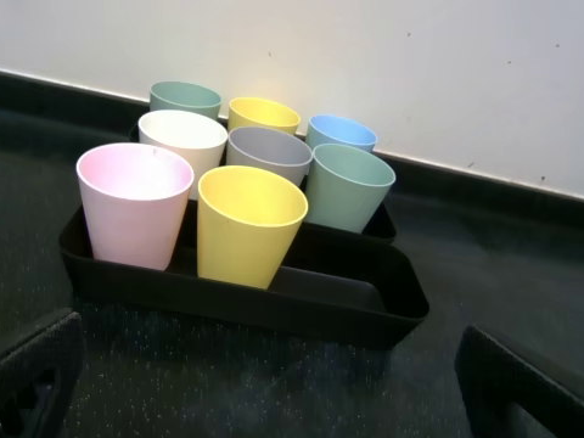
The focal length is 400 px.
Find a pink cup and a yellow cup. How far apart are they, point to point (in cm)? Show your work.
Pink cup: pixel (134, 175), depth: about 29.2 cm
Yellow cup: pixel (253, 206), depth: about 30.2 cm
Offset in the image plane: about 9.1 cm
Depth offset = 30.2 - 29.2 = 1.0 cm
Straight-line distance = sqrt(offset in the image plane^2 + depth offset^2) = sqrt(9.1^2 + 1.0^2) = 9.2 cm
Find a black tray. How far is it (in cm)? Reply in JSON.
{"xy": [361, 285], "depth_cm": 35.5}
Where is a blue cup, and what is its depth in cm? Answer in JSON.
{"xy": [335, 129], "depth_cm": 44.2}
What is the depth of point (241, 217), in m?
0.304
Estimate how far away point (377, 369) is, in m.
0.280
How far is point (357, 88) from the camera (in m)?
0.459
